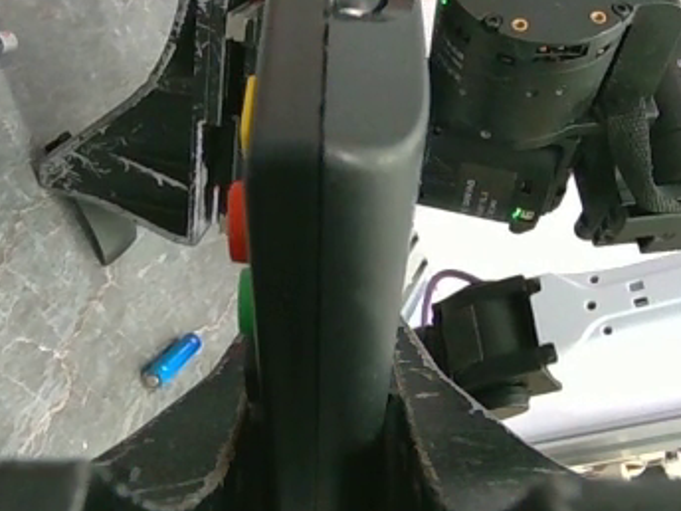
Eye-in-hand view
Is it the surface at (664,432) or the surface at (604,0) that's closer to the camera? The surface at (604,0) is nearer.
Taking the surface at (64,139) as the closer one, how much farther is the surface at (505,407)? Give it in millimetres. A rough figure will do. Around 157 mm, I think.
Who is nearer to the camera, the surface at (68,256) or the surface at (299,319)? The surface at (299,319) is the nearer one.
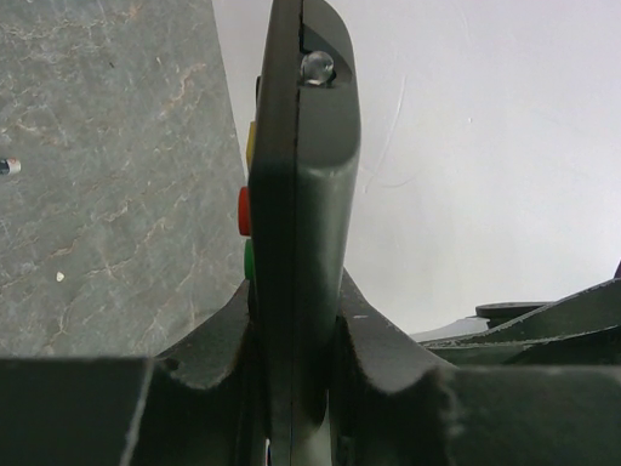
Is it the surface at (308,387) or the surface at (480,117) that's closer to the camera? The surface at (308,387) is nearer.
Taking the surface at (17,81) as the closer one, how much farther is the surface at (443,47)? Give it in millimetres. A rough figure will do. Around 414 mm, I think.
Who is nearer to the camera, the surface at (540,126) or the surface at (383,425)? The surface at (383,425) is the nearer one.
